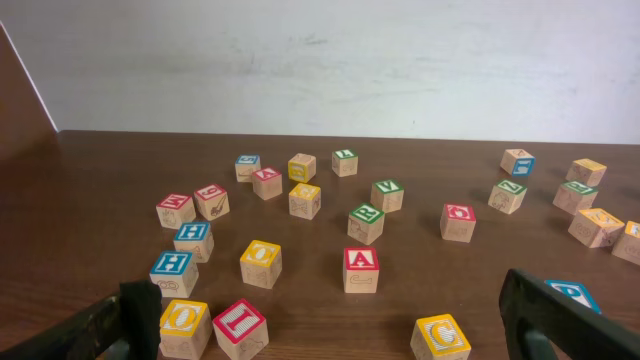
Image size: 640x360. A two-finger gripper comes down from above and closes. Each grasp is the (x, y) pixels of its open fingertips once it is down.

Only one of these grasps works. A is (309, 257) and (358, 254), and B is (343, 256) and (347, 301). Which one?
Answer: B

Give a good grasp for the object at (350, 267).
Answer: [[332, 276], [385, 276]]

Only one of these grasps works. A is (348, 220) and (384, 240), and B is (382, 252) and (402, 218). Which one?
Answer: A

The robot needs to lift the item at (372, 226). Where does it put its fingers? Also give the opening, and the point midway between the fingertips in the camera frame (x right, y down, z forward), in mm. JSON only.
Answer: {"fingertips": [[344, 220], [389, 239]], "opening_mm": 59, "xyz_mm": [53, 56, 373]}

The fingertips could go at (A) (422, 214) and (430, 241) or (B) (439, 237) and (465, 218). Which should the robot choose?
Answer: B

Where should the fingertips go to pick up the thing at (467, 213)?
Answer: [[431, 225], [478, 232]]

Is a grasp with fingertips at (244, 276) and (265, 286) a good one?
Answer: No

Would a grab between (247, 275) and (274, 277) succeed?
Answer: No

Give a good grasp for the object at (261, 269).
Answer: [[238, 273], [283, 279]]

